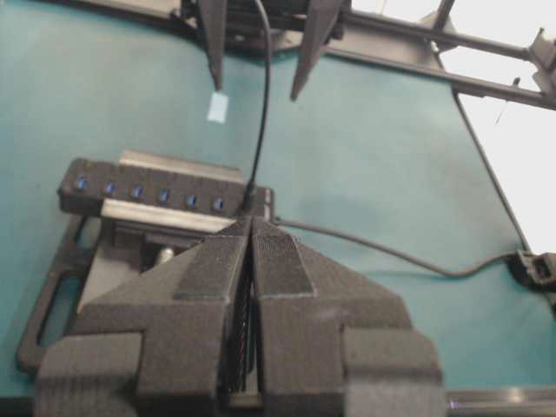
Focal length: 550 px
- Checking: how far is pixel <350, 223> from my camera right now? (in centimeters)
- I'd say 53.6 cm.
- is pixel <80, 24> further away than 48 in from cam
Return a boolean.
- False
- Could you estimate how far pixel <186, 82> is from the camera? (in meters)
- 0.671 m or so.
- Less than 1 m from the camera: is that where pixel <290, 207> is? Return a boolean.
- True
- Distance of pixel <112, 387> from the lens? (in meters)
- 0.069 m or so.
